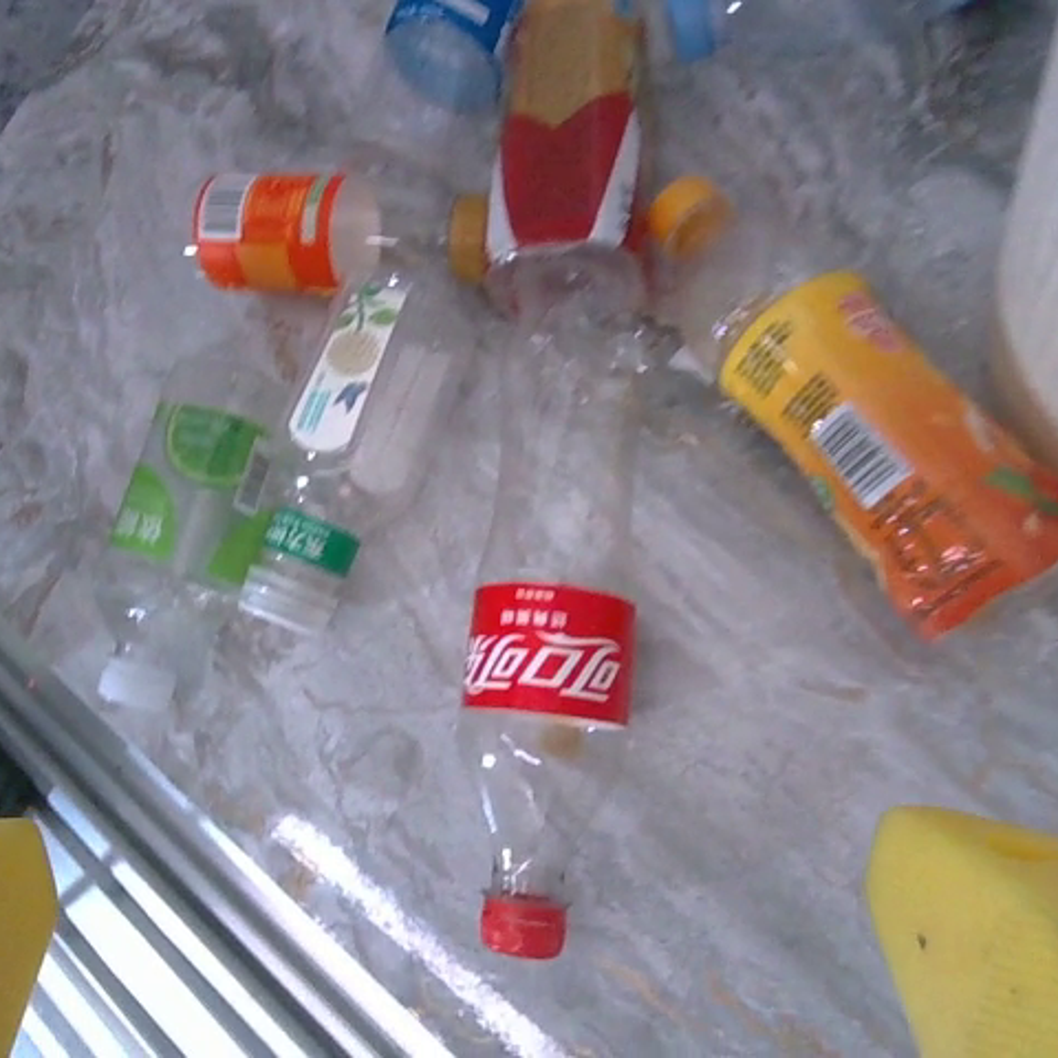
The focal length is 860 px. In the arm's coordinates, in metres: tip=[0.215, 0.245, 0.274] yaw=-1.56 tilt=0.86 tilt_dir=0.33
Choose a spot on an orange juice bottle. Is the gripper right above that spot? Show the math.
Orange juice bottle: at (955, 516)
Going straight down, the gripper lands at: (699, 850)
Gap right in the image ~ 0.094 m
Gap up in the image ~ 0.095 m
Image right, in the arm's axes = (cos(yaw), sin(yaw)) = (cos(-1.56), sin(-1.56)) = (0.011, -1.000)
Image up, in the arm's axes = (-sin(yaw), cos(yaw)) = (1.000, 0.011)
Move = gap right * image right + gap up * image up = 0.094 * (0.011, -1.000) + 0.095 * (1.000, 0.011) = (0.096, -0.093) m
Target = tip + move = (0.215, 0.245) + (0.096, -0.093) = (0.311, 0.152) m
Distance to move = sqrt(0.096**2 + (-0.093)**2) = 0.134 m
Lined up (within 0.02 m)? 0.134 >= 0.02, so no
